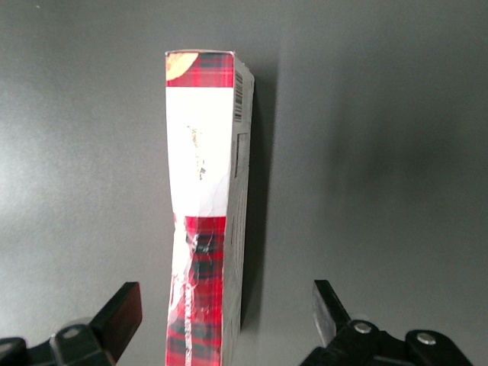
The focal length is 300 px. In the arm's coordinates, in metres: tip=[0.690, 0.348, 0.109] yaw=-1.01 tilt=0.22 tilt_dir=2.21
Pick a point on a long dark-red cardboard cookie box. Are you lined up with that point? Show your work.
Long dark-red cardboard cookie box: at (203, 213)
Spot straight below the gripper: (258, 222)
Offset right in the picture: about -0.015 m
Offset up in the picture: about 0.034 m
Picture right, in the arm's axes = (cos(yaw), sin(yaw)) = (cos(-1.01), sin(-1.01)) = (0.532, -0.847)
Picture up, in the arm's axes = (-sin(yaw), cos(yaw)) = (0.847, 0.532)
Move = offset right * picture right + offset up * picture up = -0.015 * (0.532, -0.847) + 0.034 * (0.847, 0.532) = (0.021, 0.031) m
Goal = tip + move = (0.690, 0.348) + (0.021, 0.031) = (0.711, 0.379) m
Length of the move = sqrt(0.021^2 + 0.031^2) = 0.037 m
Lined up (within 0.02 m)? 0.037 >= 0.02, so no
